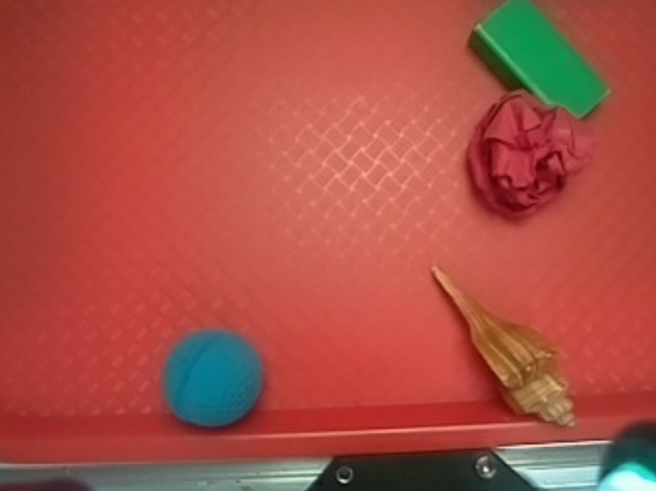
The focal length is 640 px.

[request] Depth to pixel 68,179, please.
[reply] Approximately 0.296 meters.
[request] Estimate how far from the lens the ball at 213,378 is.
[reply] Roughly 0.252 meters.
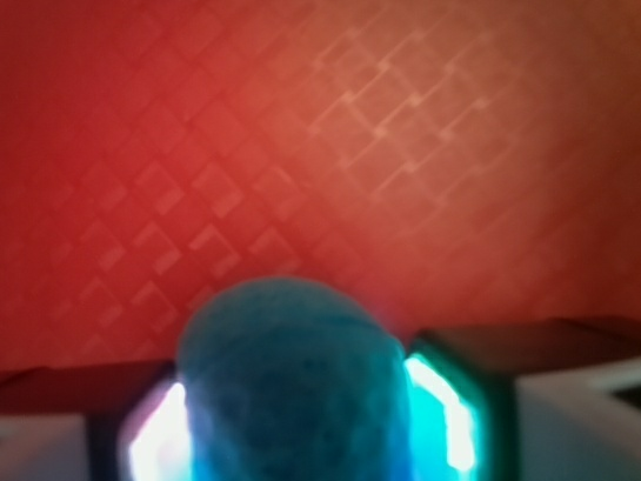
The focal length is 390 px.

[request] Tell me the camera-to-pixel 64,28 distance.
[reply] It's 0.079 meters away.
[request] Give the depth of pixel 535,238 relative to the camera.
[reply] Looks like 0.079 meters.
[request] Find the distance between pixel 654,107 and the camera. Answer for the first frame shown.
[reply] I'd say 0.286 meters.
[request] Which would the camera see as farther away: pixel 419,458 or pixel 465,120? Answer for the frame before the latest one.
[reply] The farther one is pixel 465,120.
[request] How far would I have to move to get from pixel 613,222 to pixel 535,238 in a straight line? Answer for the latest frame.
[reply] They're about 0.017 meters apart.
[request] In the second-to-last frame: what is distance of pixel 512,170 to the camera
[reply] Depth: 0.256 meters.
